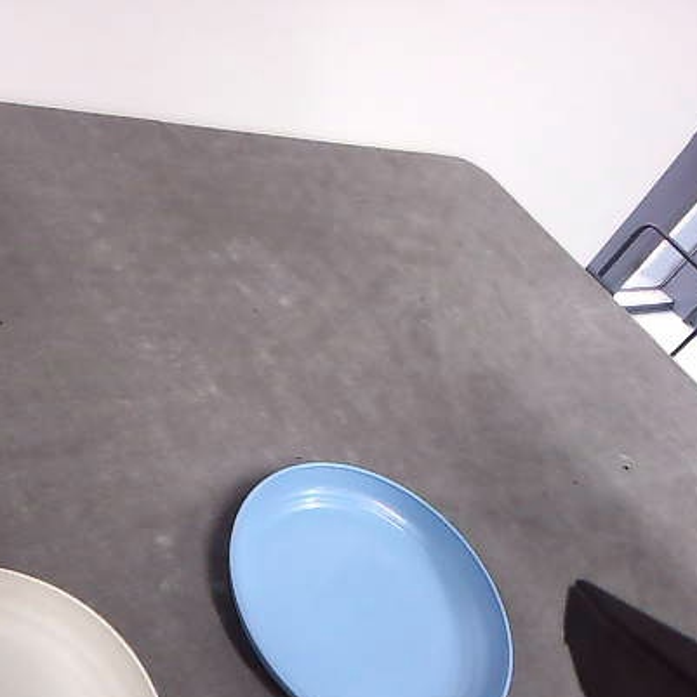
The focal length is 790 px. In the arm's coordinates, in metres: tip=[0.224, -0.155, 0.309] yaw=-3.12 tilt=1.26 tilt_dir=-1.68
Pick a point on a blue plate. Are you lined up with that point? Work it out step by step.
Blue plate: pixel (369, 598)
Where the gripper would land if lowered straight down: below the picture
Offset right in the picture ~ 0.174 m
Offset up in the picture ~ 0.245 m
Picture right, in the arm's axes = (cos(yaw), sin(yaw)) = (cos(-3.12), sin(-3.12)) = (-1.000, -0.022)
Picture up, in the arm's axes = (-sin(yaw), cos(yaw)) = (0.022, -1.000)
Move = offset right * picture right + offset up * picture up = 0.174 * (-1.000, -0.022) + 0.245 * (0.022, -1.000) = (-0.169, -0.249) m
Target = tip + move = (0.224, -0.155) + (-0.169, -0.249) = (0.055, -0.404) m
Length of the move = sqrt((-0.169)**2 + (-0.249)**2) = 0.301 m
Lined up (within 0.02 m)? 0.301 >= 0.02, so no
